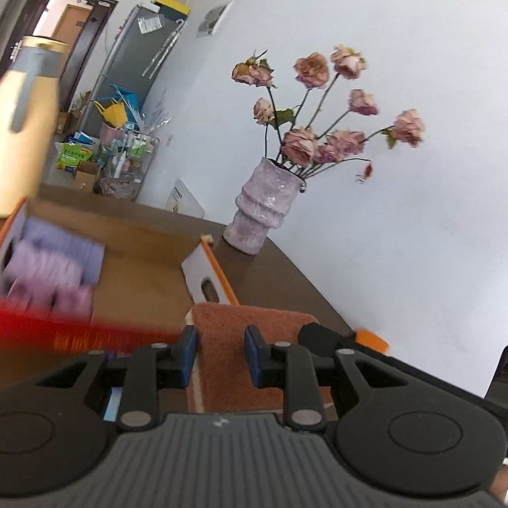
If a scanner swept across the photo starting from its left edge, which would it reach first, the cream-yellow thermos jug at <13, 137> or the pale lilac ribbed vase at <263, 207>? the cream-yellow thermos jug
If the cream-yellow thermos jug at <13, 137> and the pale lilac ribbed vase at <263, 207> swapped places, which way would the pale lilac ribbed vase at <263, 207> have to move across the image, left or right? left
